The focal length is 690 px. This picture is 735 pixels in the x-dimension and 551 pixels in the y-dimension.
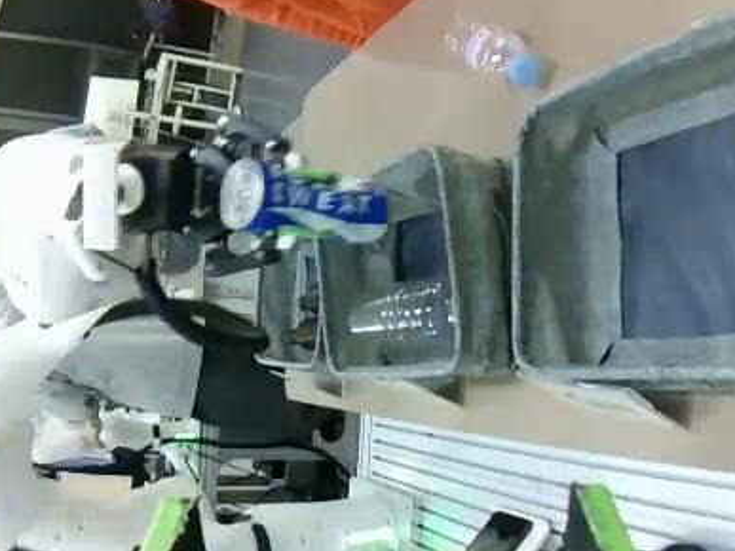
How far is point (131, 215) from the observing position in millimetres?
537

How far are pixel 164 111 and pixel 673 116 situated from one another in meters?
5.18

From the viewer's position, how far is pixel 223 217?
546 mm

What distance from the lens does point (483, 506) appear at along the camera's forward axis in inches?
35.36

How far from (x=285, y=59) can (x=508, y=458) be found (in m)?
4.04

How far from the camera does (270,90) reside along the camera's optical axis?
4667 millimetres

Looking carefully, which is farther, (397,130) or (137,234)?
(397,130)

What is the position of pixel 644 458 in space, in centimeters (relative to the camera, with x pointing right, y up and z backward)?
(22.0, -14.4, -50.0)

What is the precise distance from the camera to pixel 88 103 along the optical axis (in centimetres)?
513.6

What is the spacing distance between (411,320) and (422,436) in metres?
0.36

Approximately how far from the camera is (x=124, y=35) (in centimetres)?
577.8

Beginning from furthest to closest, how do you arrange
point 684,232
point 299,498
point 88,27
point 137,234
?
1. point 88,27
2. point 299,498
3. point 137,234
4. point 684,232

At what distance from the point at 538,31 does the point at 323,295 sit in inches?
16.22

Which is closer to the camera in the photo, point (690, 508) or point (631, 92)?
point (631, 92)

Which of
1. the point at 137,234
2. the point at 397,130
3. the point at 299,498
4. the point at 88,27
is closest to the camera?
the point at 137,234

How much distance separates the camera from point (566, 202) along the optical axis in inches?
22.58

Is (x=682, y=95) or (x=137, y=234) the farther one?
(x=137, y=234)

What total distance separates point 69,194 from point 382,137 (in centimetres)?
55.8

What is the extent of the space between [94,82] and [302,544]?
5.08 meters

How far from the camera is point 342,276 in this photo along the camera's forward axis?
884 mm

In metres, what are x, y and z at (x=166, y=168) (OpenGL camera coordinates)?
(-0.161, 0.087, -0.529)

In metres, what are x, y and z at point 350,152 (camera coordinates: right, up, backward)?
(-0.028, 0.200, -1.104)

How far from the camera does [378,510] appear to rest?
1096mm
